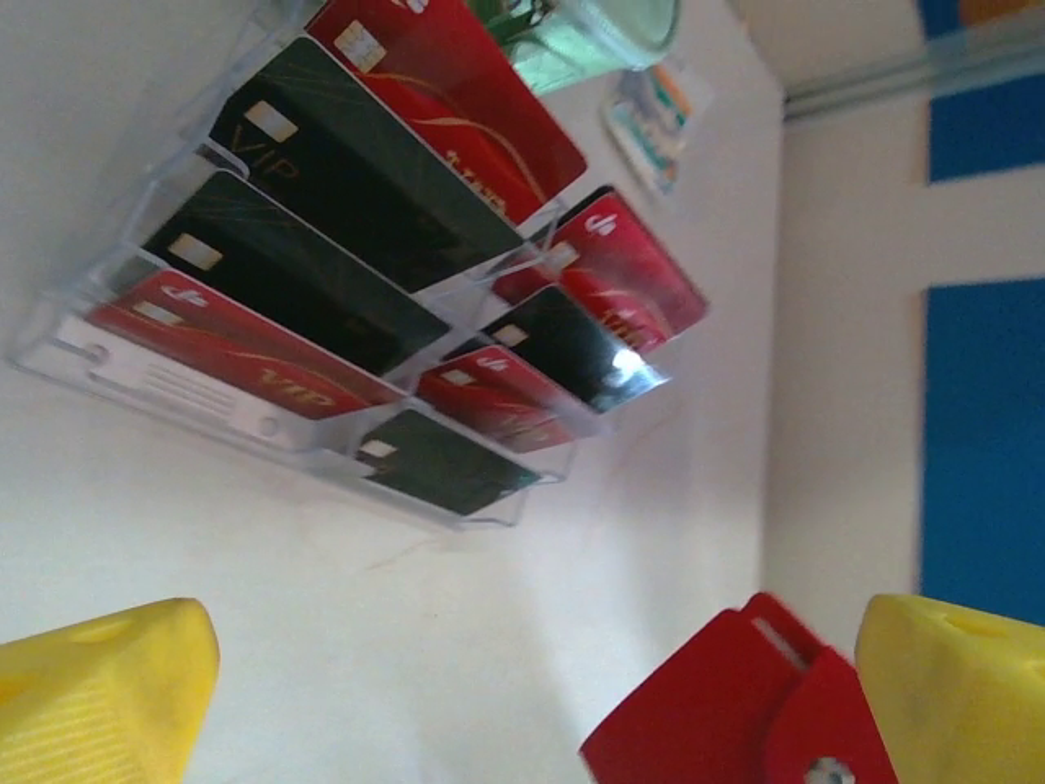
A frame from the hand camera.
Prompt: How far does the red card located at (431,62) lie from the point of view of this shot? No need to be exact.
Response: 17 centimetres.

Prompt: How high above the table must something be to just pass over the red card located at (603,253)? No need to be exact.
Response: 11 centimetres.

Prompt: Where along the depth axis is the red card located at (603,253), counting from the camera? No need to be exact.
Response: 23 centimetres.

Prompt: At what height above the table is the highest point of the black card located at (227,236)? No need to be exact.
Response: 7 centimetres.

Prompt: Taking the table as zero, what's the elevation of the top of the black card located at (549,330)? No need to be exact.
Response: 9 centimetres.

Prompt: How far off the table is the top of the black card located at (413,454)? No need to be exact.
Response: 5 centimetres.

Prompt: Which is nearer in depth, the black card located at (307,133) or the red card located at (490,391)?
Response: The black card.

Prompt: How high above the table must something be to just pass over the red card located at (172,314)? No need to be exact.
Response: 5 centimetres.

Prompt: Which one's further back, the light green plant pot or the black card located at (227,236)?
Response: The light green plant pot.

